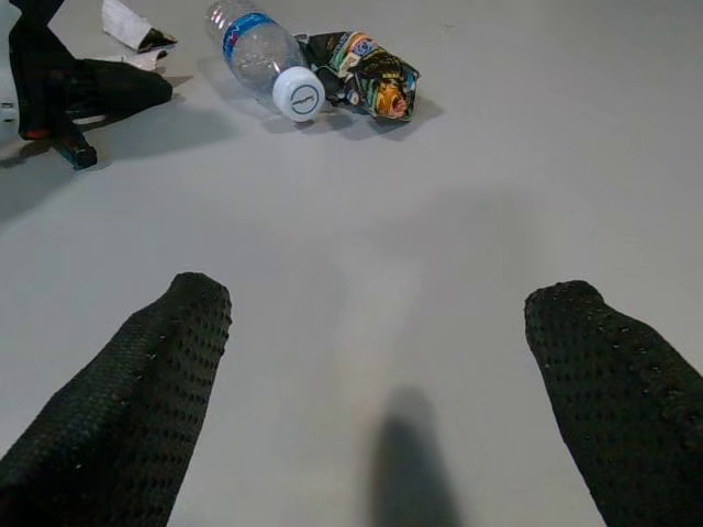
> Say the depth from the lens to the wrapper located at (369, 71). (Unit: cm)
Around 26.6 cm.
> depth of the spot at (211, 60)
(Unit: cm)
The camera is 38.3 cm from the spot at (211, 60).
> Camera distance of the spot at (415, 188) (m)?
It's about 0.231 m away.
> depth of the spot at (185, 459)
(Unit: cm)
Depth: 7.6 cm.
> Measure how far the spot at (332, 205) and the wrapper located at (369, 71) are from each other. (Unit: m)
Estimated: 0.097 m.
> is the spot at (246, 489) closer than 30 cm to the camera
yes
